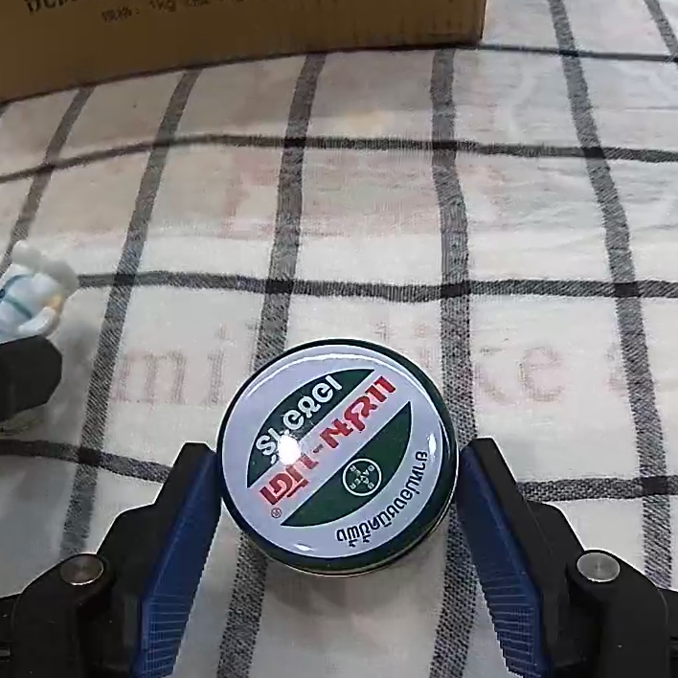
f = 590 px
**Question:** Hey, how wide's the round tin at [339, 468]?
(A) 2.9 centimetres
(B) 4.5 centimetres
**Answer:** B

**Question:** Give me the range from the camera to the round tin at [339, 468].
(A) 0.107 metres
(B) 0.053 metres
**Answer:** A

